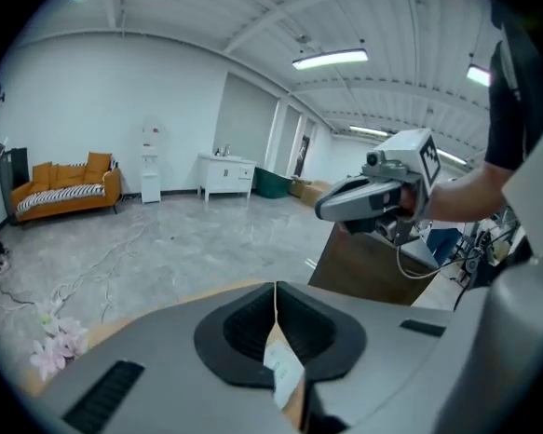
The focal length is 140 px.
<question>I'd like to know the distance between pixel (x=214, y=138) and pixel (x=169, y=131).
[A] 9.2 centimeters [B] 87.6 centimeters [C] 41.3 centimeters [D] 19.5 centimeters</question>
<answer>B</answer>
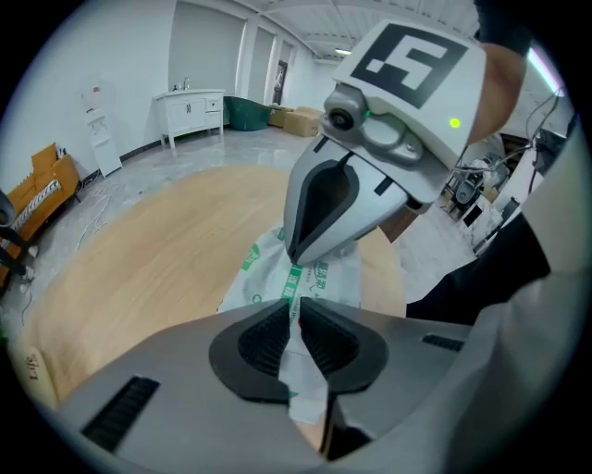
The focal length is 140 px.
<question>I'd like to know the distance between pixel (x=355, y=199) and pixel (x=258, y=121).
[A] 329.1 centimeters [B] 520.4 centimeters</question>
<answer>A</answer>
